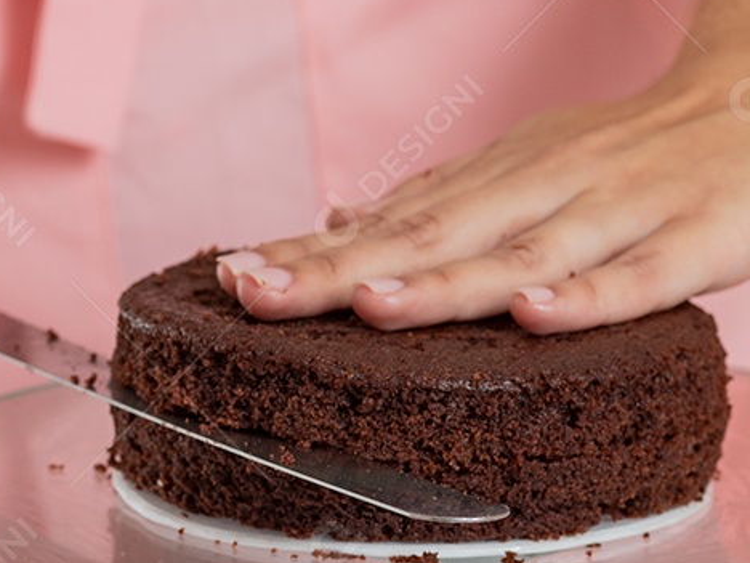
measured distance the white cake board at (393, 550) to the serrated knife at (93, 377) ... 0.116 meters
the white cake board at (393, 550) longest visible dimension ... 0.140 meters
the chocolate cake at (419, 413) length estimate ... 0.147 meters
